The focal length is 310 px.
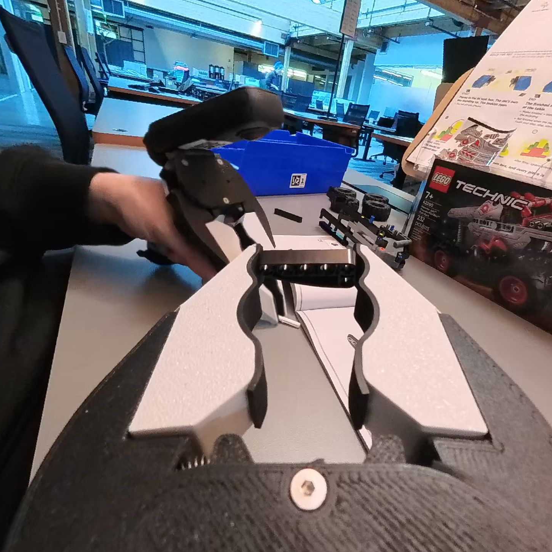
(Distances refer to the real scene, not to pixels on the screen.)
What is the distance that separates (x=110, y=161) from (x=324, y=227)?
493 mm

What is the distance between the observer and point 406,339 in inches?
3.12

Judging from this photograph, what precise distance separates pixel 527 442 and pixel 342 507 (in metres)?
0.040

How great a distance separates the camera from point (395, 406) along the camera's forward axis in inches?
2.51

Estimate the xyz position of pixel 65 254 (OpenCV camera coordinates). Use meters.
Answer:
(-0.225, -0.024, 0.365)

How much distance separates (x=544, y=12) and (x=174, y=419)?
796 millimetres

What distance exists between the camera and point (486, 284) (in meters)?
0.359

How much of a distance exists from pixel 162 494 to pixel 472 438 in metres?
0.057

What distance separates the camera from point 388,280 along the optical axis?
102 mm

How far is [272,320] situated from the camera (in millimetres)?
272

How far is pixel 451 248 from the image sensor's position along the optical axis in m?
0.394

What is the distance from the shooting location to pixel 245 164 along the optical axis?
1.828ft

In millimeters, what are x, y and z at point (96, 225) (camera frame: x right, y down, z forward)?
(-165, -48, 311)

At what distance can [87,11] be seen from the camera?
206.02 inches

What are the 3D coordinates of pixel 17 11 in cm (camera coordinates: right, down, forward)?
(-373.8, -391.8, 498.5)

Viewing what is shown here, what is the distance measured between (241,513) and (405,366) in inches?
1.81

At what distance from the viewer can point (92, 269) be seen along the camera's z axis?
0.321 meters

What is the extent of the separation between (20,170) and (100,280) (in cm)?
11.3
